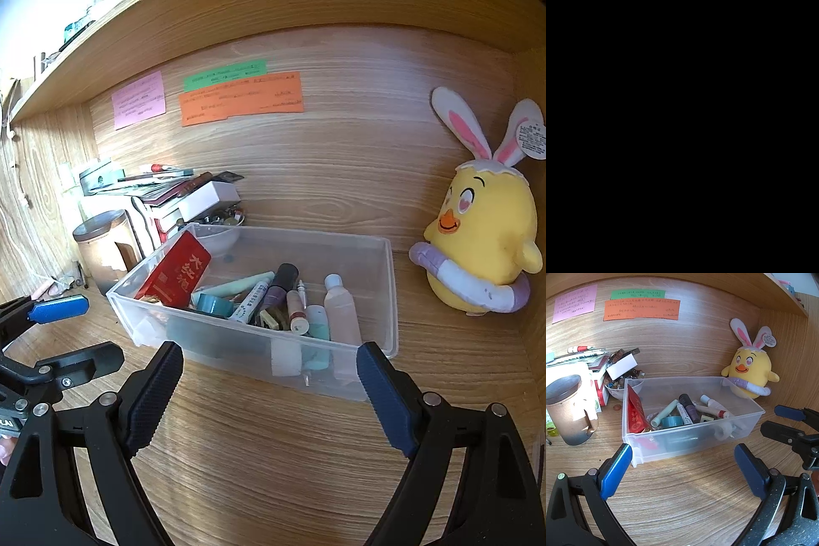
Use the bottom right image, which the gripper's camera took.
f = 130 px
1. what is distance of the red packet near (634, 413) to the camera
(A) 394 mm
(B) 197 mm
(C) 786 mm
(B)
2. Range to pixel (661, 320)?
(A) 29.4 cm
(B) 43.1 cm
(A)
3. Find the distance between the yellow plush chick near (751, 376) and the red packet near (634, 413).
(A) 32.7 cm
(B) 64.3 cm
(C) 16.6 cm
(A)
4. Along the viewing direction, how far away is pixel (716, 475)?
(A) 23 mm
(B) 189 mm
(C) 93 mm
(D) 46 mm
(B)
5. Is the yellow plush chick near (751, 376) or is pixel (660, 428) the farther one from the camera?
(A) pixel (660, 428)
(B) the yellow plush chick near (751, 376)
(B)
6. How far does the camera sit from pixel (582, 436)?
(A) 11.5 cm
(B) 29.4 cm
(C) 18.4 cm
(C)
